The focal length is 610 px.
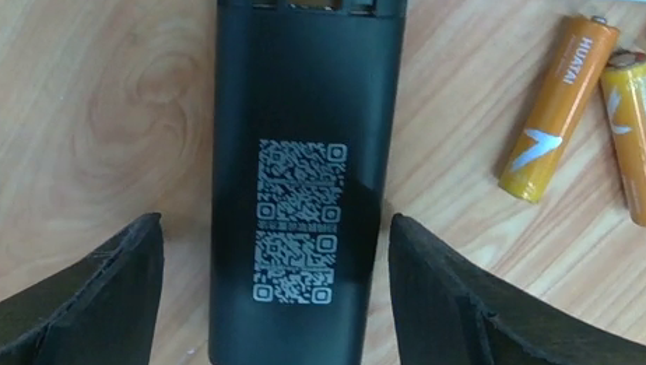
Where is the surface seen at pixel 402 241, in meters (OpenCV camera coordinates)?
(0.017, 0.013, 0.135)

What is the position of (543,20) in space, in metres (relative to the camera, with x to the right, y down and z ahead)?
(0.050, -0.037, 0.139)

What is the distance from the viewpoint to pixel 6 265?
0.495 feet

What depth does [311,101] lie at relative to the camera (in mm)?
127

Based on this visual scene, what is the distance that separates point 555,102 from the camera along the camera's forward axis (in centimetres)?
13.8

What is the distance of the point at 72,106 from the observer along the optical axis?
0.136m

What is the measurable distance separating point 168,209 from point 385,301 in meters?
0.063

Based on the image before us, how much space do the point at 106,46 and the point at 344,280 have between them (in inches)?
3.01

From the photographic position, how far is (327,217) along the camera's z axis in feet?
0.448

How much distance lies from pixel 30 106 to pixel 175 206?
0.041m

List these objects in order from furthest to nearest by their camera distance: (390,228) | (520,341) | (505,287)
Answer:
(390,228) → (505,287) → (520,341)

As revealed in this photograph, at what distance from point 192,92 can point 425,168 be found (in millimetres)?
59

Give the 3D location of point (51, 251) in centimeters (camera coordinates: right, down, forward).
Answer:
(-7.0, 1.7, 15.0)

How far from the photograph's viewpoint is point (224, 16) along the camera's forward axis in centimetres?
12.2

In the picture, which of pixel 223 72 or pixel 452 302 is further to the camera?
pixel 223 72

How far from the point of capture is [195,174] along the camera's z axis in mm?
146

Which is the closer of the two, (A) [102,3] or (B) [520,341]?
(B) [520,341]

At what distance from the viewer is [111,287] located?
0.099 metres

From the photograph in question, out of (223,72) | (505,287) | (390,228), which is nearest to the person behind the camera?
(505,287)

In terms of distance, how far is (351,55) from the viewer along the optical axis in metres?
0.124

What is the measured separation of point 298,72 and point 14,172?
7.5 centimetres

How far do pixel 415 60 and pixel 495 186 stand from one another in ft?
0.128

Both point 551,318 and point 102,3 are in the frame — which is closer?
point 551,318
